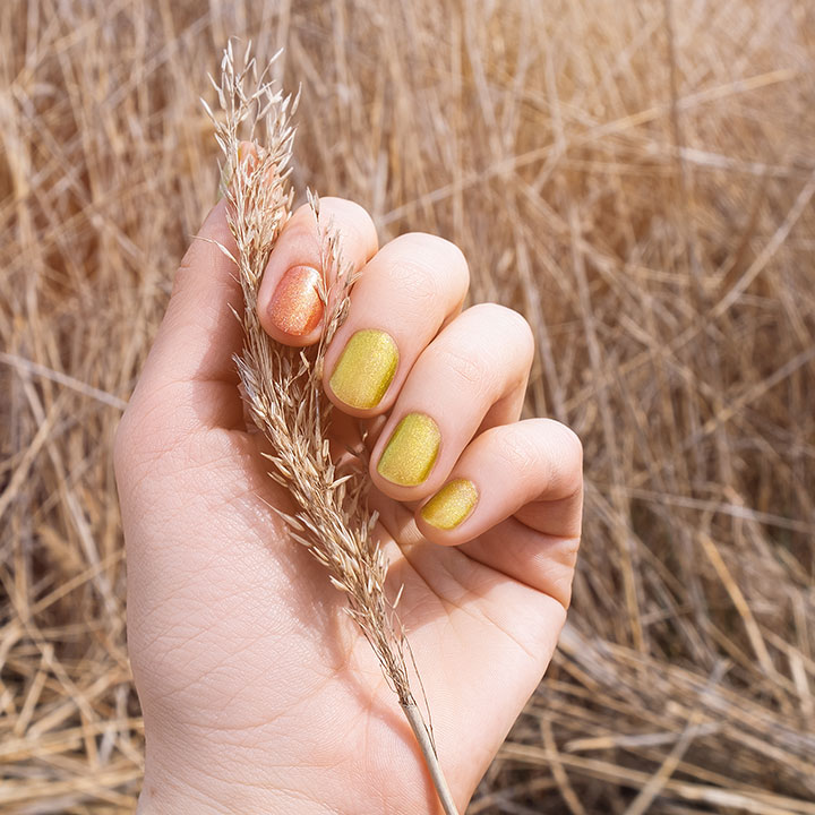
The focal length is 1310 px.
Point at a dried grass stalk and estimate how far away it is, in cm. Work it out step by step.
Pixel: (300, 376)
Edge pixels: (226, 48), (447, 812)
Apparent size = sqrt((447 - 226)^2 + (812 - 48)^2) = 795 px
Real size ≈ 14.0 cm
Depth = focal length * real size / apparent size = 1310 * 14.0 / 795 = 23.1 cm
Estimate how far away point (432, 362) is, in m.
0.245
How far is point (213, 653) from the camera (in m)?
0.250
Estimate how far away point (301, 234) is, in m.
0.238
